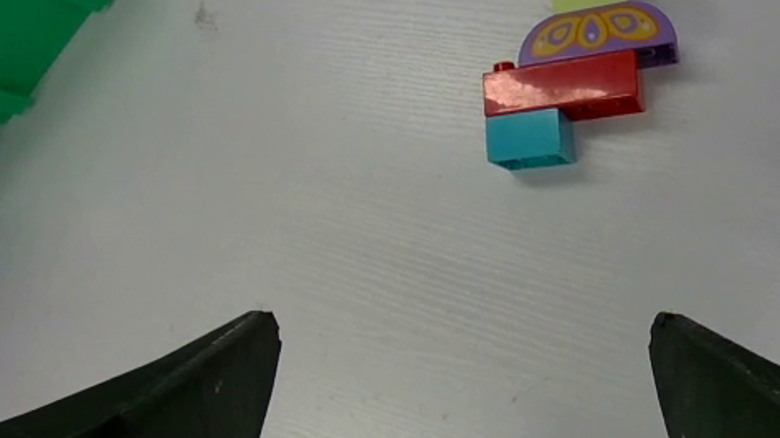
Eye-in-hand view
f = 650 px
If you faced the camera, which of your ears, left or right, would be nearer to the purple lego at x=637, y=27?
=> left
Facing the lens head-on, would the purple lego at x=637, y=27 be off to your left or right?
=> left
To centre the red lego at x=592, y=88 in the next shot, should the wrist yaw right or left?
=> right
